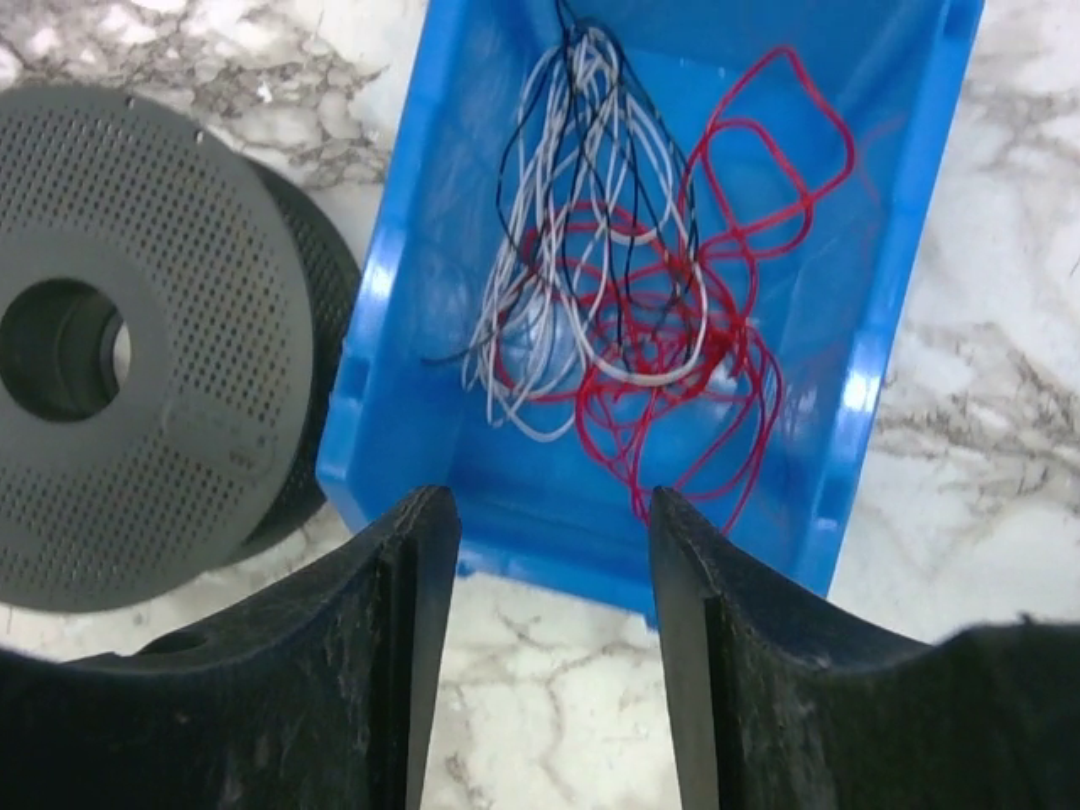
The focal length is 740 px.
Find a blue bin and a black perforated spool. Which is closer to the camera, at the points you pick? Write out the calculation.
Blue bin: pixel (552, 530), depth ~ 30.4 cm
Black perforated spool: pixel (66, 220), depth ~ 27.1 cm
Compare the depths: 27.1 < 30.4
Closer: black perforated spool
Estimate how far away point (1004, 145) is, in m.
0.303
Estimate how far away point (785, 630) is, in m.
0.076
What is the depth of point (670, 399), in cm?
31.1
